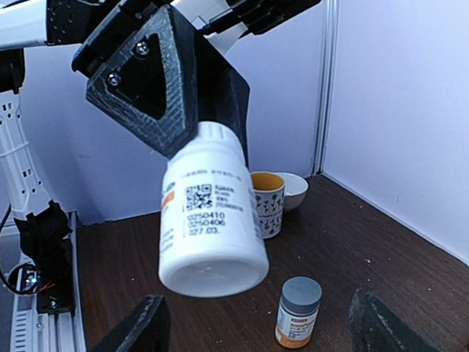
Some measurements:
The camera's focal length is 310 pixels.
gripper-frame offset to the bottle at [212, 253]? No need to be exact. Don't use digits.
left one centimetre, up three centimetres, back zero centimetres
